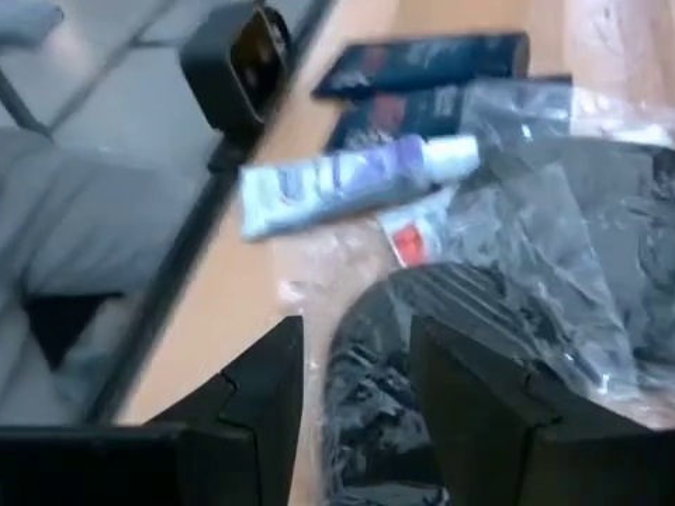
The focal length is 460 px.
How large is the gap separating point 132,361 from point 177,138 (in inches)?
62.29

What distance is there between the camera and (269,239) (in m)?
0.195

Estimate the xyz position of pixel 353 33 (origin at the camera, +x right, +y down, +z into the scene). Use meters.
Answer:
(0.009, -0.136, 0.281)

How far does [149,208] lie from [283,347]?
559 mm

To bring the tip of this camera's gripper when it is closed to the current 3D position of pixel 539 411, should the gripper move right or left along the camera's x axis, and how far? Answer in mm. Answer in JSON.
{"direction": "right", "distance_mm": 23}

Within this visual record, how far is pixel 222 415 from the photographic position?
5.9 centimetres

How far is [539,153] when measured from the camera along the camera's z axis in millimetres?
157

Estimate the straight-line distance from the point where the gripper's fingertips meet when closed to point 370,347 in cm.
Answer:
3.4

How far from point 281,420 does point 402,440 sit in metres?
0.067

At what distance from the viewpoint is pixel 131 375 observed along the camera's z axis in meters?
0.168

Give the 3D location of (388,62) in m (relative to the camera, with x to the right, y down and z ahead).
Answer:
(0.025, -0.094, 0.227)

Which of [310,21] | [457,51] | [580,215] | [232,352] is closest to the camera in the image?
[580,215]

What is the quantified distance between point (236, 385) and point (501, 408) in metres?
0.038

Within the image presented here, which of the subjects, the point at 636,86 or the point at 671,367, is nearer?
the point at 671,367

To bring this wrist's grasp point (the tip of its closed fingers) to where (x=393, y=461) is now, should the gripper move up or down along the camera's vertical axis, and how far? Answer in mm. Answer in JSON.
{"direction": "down", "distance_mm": 39}

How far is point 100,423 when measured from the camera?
15.8 centimetres

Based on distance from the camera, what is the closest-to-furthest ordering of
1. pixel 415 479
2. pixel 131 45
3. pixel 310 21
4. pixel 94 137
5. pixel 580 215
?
pixel 415 479
pixel 580 215
pixel 310 21
pixel 94 137
pixel 131 45

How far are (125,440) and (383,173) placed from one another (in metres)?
0.158

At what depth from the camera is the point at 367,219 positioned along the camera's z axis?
191mm

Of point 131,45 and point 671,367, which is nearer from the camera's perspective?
point 671,367

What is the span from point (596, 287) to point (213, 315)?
13.2cm

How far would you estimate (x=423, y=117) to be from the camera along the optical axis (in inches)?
7.82

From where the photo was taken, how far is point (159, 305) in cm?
18.4

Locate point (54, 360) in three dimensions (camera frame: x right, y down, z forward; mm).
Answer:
(-363, 138, 557)

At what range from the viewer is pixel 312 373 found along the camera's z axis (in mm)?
156

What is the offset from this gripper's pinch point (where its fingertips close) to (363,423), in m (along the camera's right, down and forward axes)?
(0.003, 0.031, 0.023)

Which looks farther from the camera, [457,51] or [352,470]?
[457,51]
